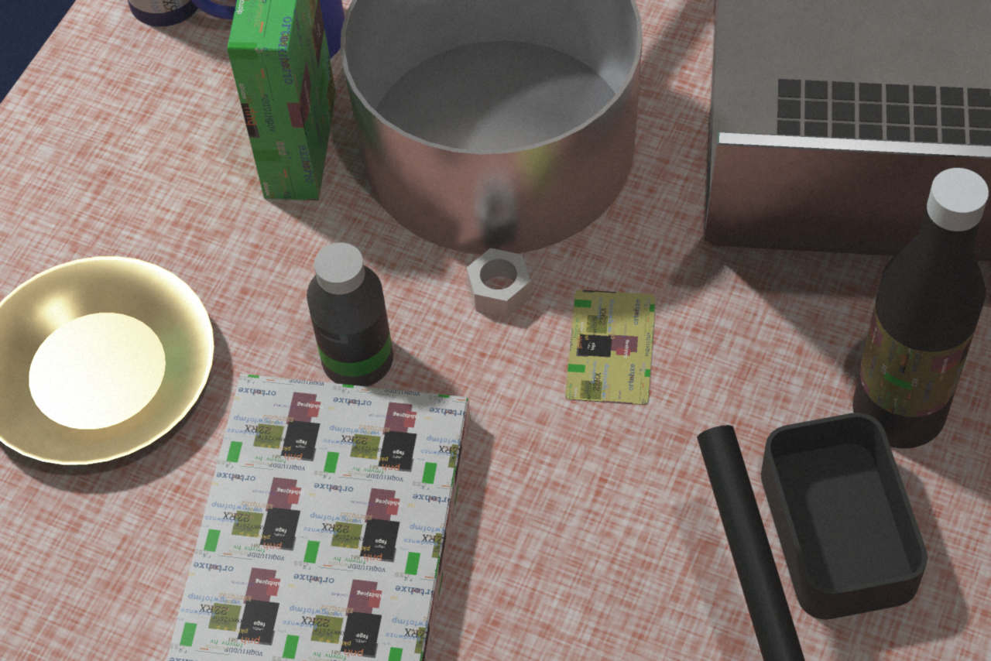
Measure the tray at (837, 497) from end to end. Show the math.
Real size ~ 12.2 cm
Opposite edges: (814, 419), (872, 610)
Size in the image = sqrt((872 - 814)**2 + (610 - 419)**2) = 200 px
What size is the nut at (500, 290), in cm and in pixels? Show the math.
Real size ~ 4.8 cm
Opposite edges: (489, 248), (508, 315)
Size in the image = sqrt((508 - 489)**2 + (315 - 248)**2) = 70 px
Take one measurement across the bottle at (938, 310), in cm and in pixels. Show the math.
Real size ~ 5.9 cm
Opposite edges: (878, 292), (977, 322)
Size in the image = sqrt((977 - 878)**2 + (322 - 292)**2) = 103 px
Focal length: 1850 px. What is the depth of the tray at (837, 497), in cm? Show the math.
Depth = focal length * real size / size in the image = 1850 * 12.2 / 200 = 112.8 cm
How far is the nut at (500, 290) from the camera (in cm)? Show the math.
Depth = focal length * real size / size in the image = 1850 * 4.8 / 70 = 126.9 cm
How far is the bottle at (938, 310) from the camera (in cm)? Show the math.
Depth = focal length * real size / size in the image = 1850 * 5.9 / 103 = 106.0 cm
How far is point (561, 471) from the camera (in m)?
1.172
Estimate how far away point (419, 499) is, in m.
1.135
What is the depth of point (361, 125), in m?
1.228
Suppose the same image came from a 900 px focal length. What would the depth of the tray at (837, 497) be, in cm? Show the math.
Depth = focal length * real size / size in the image = 900 * 12.2 / 200 = 54.9 cm
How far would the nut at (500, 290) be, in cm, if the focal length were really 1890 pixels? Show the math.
Depth = focal length * real size / size in the image = 1890 * 4.8 / 70 = 129.6 cm
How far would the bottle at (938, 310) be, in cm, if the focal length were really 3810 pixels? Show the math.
Depth = focal length * real size / size in the image = 3810 * 5.9 / 103 = 218.2 cm
